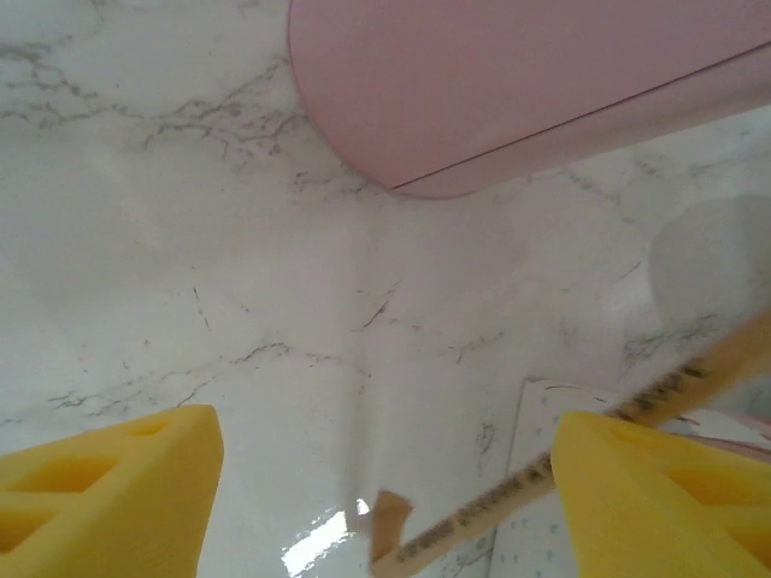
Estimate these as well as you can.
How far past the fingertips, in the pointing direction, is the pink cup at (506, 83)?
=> 27 mm forward.
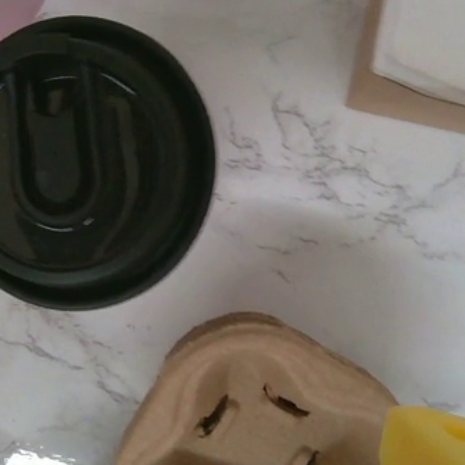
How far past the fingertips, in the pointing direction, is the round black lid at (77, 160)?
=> 78 mm forward.
